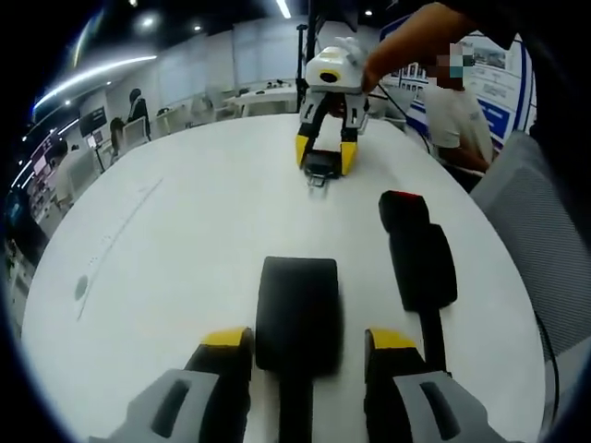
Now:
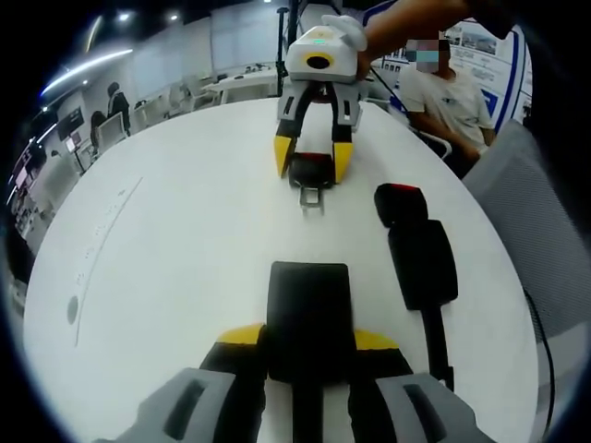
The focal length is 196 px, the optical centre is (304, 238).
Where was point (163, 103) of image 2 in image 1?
[185, 113]
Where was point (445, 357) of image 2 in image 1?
[443, 362]
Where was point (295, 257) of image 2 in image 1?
[299, 255]
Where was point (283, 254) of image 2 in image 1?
[287, 251]
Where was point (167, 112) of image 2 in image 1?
[189, 122]
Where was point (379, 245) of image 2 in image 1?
[380, 248]
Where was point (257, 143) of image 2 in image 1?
[273, 154]
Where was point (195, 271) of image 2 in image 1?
[204, 262]
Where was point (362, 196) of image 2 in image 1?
[368, 204]
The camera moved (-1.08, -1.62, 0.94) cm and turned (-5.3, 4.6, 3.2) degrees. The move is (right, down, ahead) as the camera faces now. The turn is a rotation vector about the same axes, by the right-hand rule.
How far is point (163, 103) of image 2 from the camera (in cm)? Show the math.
In image 1: (185, 113)
Lens distortion: too large to triangulate
Depth by eye ≈ 241.5 cm
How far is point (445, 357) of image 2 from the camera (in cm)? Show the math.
In image 1: (443, 362)
Lens distortion: too large to triangulate
Depth by eye ≈ 9.7 cm
